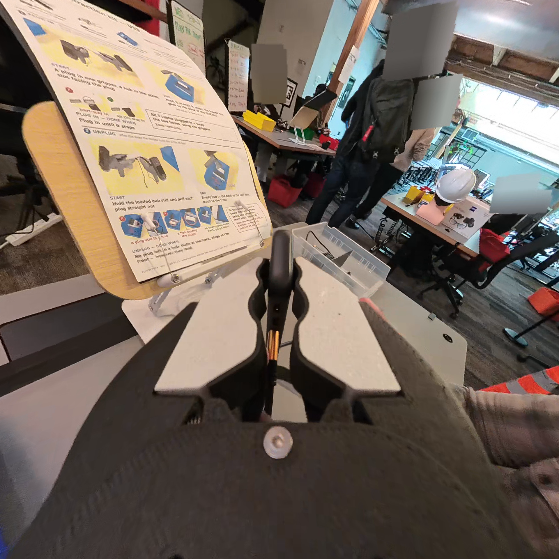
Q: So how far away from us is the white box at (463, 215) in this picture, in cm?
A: 177.2 cm
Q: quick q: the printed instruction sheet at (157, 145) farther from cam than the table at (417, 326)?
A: no
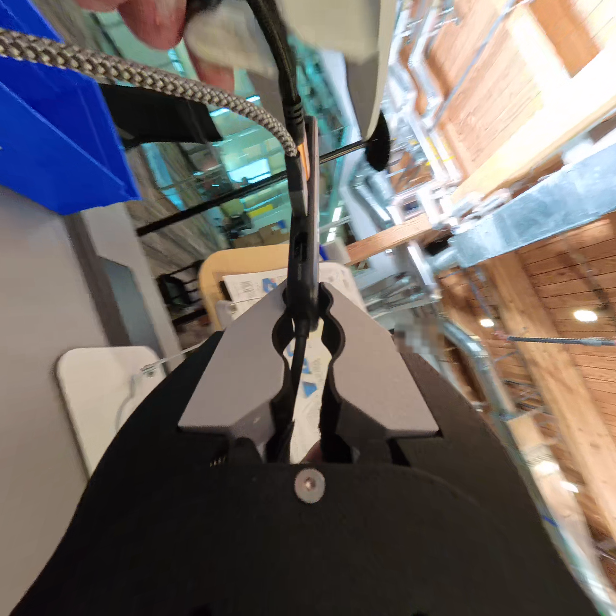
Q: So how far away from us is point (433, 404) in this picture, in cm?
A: 7.0 cm
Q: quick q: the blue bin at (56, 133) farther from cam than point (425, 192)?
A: no
